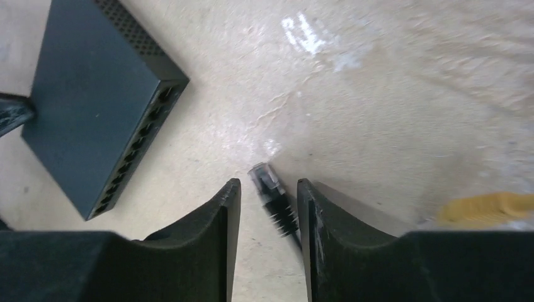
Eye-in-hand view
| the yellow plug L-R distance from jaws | 79 millimeters to the right |
